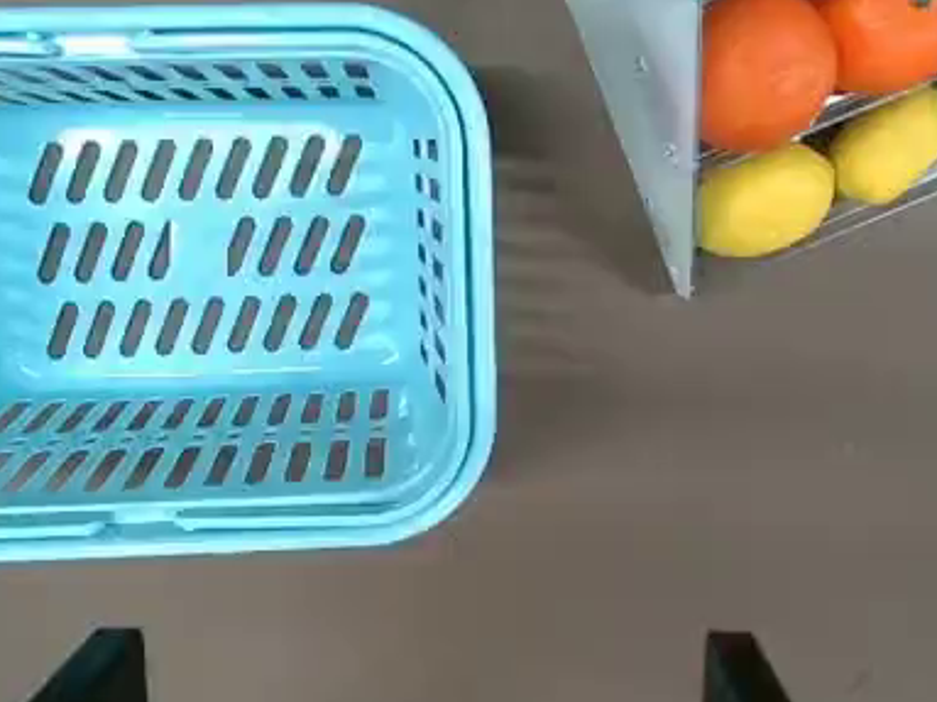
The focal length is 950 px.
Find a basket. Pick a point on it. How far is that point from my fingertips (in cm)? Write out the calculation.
Where the fingertips would meet: pixel (431, 646), depth ≈ 15.6 cm
Basket: pixel (96, 532), depth ≈ 42.0 cm
Ahead = object depth - fingertip depth = 42.0 - 15.6 = 26.4 cm
Right of the fingertips ≈ -16.2 cm
Down from the fingertips ≈ 3.5 cm
Total distance = sqrt(ahead^2 + right^2 + down^2) = sqrt(26.4^2 + (-16.2)^2 + 3.5^2) = 31.2 cm
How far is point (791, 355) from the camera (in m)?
0.614
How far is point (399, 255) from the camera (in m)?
0.578
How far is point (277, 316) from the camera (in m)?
0.584
